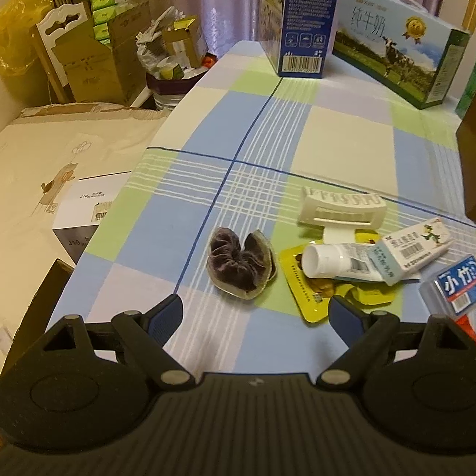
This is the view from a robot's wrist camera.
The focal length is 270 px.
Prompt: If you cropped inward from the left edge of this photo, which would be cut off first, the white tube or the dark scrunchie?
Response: The dark scrunchie.

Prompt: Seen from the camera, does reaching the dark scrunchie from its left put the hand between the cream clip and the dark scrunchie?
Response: No.

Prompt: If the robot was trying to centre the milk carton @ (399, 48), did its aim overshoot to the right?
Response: No.

